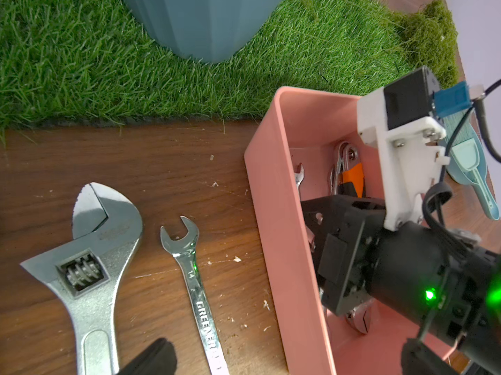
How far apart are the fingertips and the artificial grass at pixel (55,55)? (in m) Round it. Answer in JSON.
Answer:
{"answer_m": 0.22}
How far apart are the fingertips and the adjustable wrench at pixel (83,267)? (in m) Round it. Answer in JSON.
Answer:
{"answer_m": 0.15}
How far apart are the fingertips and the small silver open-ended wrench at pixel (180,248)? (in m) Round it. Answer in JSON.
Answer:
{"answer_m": 0.13}
